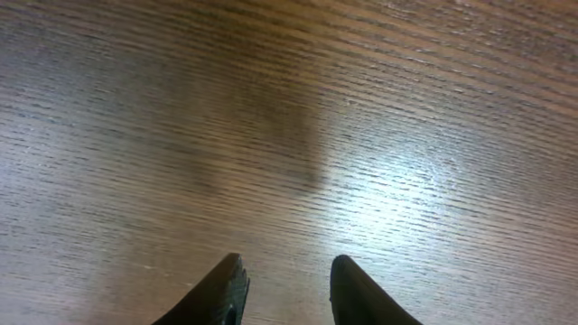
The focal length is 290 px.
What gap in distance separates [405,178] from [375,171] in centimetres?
1.2

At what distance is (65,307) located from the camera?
143 mm

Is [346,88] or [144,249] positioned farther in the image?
[144,249]

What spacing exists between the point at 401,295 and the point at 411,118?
9.0 cm

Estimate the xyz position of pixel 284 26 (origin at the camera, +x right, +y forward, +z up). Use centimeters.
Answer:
(-0.1, 8.1, 3.8)

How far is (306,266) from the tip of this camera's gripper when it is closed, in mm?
37

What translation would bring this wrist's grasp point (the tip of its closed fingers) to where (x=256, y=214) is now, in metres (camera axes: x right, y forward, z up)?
(-0.011, 0.019, 0.014)

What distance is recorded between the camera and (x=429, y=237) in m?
0.120

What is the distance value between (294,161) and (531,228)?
0.102 metres

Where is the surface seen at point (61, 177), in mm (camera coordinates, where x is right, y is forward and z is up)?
(-82, 106, -6)

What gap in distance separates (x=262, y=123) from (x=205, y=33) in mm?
31

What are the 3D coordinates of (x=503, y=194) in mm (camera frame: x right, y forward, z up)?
(82, 109, -12)

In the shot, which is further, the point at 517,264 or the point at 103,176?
the point at 517,264

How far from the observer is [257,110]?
0.093 meters

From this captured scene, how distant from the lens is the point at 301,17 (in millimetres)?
80

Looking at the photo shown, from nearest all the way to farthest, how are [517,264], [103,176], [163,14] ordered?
[163,14]
[103,176]
[517,264]

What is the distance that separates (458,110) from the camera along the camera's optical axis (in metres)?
0.094

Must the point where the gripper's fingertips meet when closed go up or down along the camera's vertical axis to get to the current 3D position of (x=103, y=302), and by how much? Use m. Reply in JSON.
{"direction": "down", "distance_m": 0.034}

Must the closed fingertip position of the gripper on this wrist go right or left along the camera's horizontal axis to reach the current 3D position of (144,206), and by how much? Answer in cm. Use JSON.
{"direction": "left", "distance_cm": 5.4}

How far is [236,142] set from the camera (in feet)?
0.324

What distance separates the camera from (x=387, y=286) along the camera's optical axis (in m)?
0.135

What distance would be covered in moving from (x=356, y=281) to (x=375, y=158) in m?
0.045

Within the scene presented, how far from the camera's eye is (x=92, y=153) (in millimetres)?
101

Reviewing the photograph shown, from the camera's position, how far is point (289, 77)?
0.088 metres

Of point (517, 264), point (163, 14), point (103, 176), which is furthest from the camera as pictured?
point (517, 264)

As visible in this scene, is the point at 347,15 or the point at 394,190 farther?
the point at 394,190

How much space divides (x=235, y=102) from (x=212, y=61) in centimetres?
1.4
